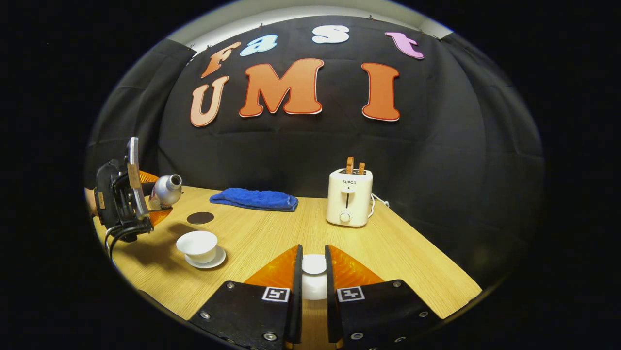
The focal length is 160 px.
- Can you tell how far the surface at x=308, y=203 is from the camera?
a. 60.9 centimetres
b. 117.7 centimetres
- a. 60.9 centimetres
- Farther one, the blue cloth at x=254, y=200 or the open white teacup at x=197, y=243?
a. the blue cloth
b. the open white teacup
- a. the blue cloth
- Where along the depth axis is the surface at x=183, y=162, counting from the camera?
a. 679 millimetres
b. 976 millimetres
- a. 679 millimetres
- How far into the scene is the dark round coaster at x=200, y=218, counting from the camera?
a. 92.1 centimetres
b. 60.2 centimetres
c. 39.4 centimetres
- c. 39.4 centimetres
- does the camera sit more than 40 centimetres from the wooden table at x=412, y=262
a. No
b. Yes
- a. No
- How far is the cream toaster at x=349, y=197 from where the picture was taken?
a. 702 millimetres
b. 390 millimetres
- b. 390 millimetres
